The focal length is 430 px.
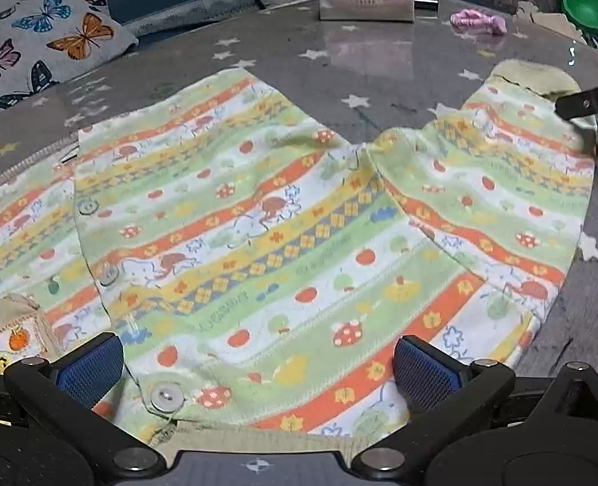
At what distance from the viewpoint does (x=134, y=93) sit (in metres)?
0.382

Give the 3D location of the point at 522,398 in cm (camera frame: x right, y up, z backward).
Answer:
(5.3, -3.6, -8.4)

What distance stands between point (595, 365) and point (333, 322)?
0.123m

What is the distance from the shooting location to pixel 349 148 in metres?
0.246

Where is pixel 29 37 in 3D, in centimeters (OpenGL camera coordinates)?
(-91.9, 71.6, -111.9)

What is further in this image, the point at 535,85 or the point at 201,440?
the point at 535,85

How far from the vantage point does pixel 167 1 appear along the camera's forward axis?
5.151 ft

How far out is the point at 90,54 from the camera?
1.218 m

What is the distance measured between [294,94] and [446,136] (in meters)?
0.139

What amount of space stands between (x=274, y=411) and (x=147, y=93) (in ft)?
1.121

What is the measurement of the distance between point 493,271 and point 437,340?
4.7 cm

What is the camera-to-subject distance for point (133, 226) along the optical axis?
235 mm

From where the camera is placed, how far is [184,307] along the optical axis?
18.7cm

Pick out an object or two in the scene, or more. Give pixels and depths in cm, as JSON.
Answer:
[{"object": "white button", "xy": [166, 397], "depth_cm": 13.9}]

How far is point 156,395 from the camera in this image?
0.140m

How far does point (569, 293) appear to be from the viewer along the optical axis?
0.178 metres

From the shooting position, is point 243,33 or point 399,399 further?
point 243,33

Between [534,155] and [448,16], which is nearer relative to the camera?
[534,155]
